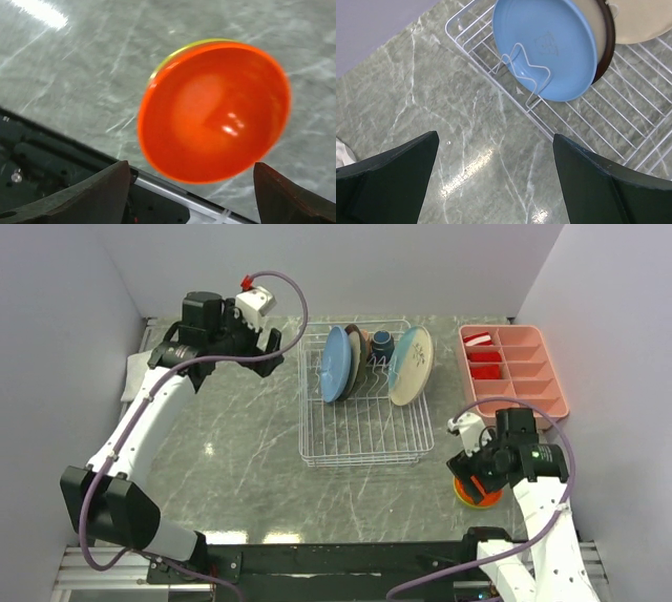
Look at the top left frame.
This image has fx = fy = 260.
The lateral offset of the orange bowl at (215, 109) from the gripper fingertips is 0.017m to the right.
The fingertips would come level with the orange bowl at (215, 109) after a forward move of 0.065m.
